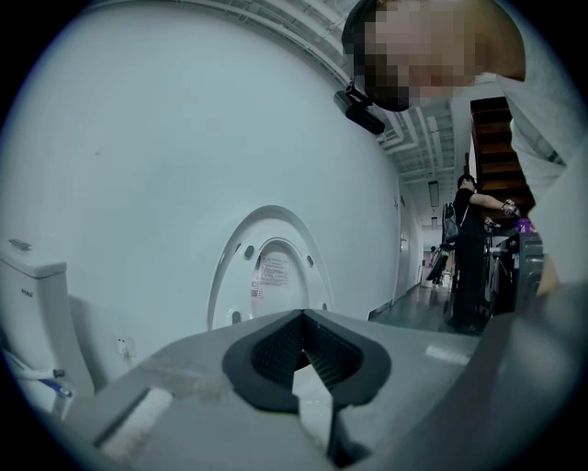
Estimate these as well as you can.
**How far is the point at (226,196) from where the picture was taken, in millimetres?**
430

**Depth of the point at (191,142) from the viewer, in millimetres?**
348

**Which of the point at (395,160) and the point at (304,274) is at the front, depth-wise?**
point at (304,274)

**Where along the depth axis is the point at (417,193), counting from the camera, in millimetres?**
2689

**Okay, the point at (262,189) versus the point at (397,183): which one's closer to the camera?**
point at (262,189)

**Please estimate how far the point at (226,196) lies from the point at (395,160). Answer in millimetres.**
2868

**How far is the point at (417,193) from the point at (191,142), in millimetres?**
4156

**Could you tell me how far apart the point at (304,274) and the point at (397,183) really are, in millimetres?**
2462

